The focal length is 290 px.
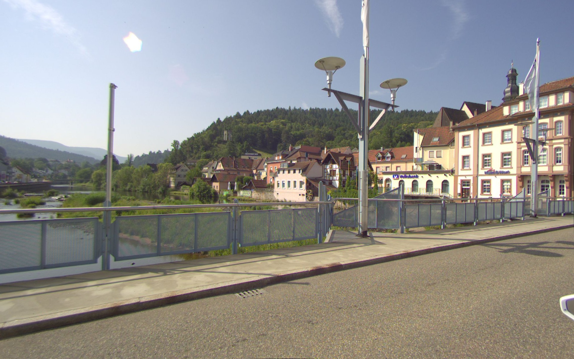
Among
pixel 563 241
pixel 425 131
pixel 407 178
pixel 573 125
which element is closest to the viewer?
pixel 563 241

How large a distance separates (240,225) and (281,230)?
40.2 inches

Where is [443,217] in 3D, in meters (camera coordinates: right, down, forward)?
(5.44, 1.23, 10.36)

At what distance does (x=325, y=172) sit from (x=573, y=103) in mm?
47740

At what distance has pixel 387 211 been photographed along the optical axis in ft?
29.8

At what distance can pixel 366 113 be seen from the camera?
27.3 ft

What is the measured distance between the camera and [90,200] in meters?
58.6

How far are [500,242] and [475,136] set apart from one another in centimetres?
4171

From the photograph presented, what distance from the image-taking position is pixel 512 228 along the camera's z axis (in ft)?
31.8

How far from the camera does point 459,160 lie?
44.6 m

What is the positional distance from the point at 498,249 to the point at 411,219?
108 inches

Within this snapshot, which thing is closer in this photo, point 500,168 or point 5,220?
point 5,220

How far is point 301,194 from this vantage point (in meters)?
72.2

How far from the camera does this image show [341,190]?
205ft

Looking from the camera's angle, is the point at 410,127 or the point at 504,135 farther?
the point at 410,127

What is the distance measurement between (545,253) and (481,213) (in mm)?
5837

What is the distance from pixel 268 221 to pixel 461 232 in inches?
234

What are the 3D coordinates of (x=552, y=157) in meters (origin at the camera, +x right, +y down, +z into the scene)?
(30.80, -2.72, 34.40)

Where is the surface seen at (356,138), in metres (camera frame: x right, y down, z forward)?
(1.88, -1.17, 8.25)

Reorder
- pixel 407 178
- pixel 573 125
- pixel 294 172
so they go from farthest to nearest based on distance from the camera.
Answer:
pixel 294 172 > pixel 407 178 > pixel 573 125

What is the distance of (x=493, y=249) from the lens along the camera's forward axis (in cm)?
686

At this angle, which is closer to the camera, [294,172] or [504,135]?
[504,135]

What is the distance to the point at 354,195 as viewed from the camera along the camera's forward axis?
27.5 feet
